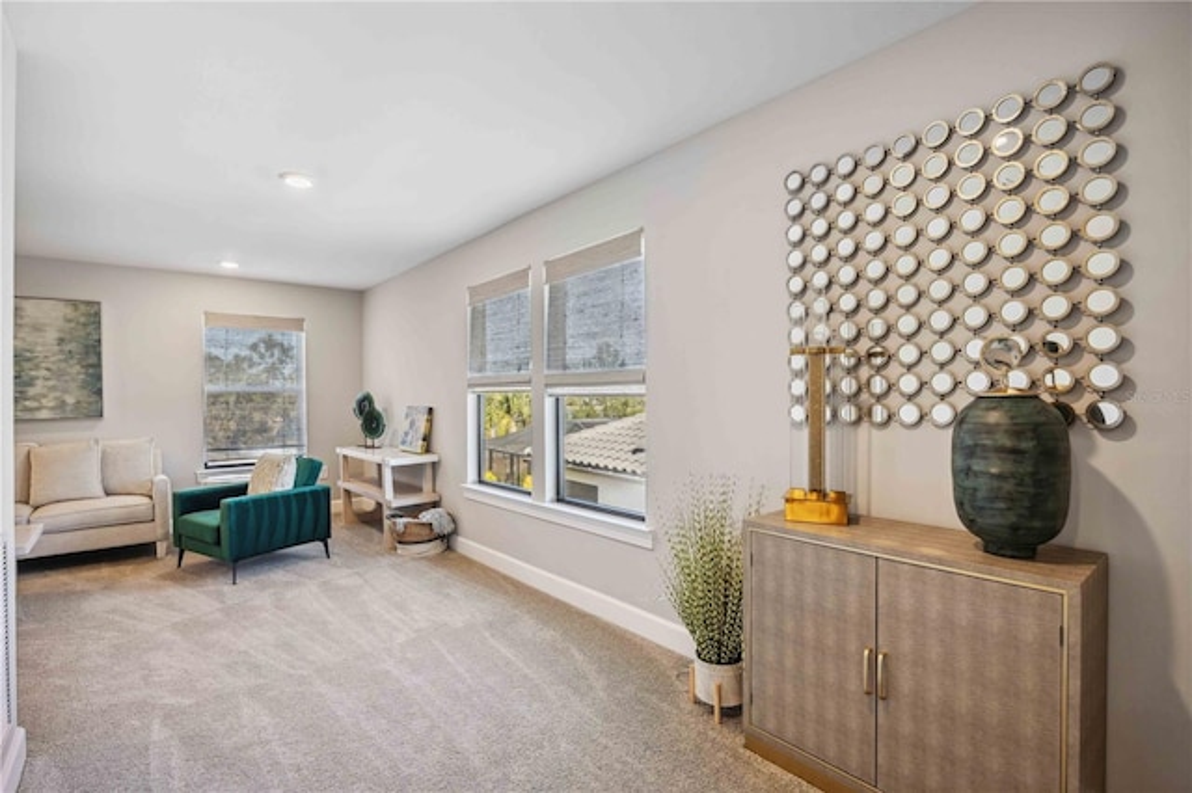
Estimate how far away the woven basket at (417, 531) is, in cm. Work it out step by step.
Edge pixels: (392, 531), (434, 531)
True size: about 32.3 cm
Apparent size = 434 - 392 = 42 px
Focal length: about 600 px
Distance from the camera = focal length * true size / apparent size = 600 * 32.3 / 42 = 461.4 cm
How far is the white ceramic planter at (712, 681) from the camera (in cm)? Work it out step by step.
Edge pixels: (723, 664), (723, 709)
True size: about 17.3 cm
Apparent size = 709 - 664 = 45 px
Distance from the camera = focal length * true size / apparent size = 600 * 17.3 / 45 = 230.7 cm
